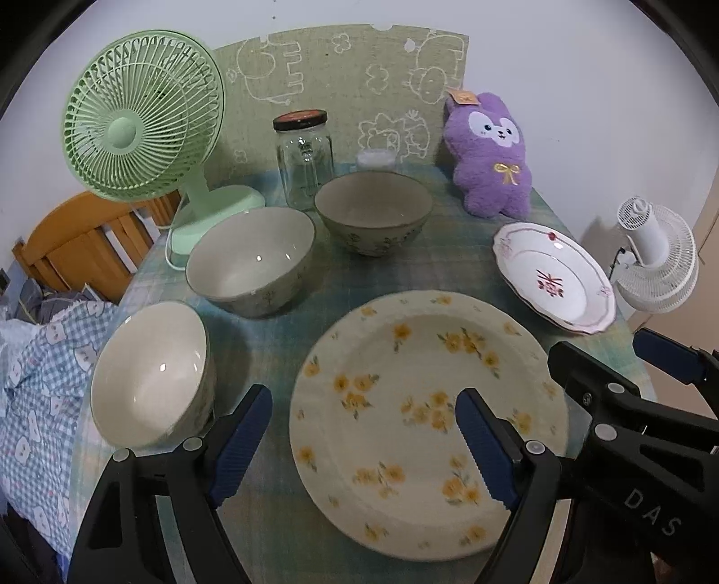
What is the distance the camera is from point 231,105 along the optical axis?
329 millimetres

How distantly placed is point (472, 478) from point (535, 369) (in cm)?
9.7

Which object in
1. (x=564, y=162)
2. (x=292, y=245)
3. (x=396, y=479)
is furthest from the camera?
(x=564, y=162)

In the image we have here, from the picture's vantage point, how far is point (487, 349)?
0.692 feet

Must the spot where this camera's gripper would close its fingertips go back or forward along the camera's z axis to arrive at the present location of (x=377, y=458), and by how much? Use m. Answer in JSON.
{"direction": "forward", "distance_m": 0.044}

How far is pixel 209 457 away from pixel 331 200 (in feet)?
0.916

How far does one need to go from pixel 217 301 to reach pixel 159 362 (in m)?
0.082

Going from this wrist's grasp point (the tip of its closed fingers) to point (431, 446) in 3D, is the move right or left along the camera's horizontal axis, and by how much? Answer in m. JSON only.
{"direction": "right", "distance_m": 0.050}

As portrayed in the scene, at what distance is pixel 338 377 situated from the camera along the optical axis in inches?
7.65

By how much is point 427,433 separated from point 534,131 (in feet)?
1.806

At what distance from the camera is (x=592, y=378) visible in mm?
76

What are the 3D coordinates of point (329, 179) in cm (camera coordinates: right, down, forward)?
(-4.5, -18.3, 34.3)

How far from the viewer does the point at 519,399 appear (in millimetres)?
184

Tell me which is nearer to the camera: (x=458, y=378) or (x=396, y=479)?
(x=396, y=479)

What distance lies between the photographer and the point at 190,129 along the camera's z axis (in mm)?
189

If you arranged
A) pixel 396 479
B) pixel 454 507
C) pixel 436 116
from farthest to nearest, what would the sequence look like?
pixel 436 116 → pixel 396 479 → pixel 454 507

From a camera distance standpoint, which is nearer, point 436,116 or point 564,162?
point 436,116

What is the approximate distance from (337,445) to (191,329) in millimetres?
136

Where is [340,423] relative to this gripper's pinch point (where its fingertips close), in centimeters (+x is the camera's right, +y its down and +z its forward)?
(-1.5, 4.2, 5.0)

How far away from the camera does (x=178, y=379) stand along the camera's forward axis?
0.635 ft

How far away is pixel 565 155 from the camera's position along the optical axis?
39.2 cm

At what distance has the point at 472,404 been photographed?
97mm

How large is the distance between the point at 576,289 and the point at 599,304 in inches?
1.59

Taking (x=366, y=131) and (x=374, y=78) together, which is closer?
(x=374, y=78)

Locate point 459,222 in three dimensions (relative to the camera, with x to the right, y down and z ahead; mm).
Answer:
(134, -127, 354)

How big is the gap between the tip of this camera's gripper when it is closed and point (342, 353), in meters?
0.074

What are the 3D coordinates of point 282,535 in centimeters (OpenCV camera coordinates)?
(-5.8, 16.1, 14.6)
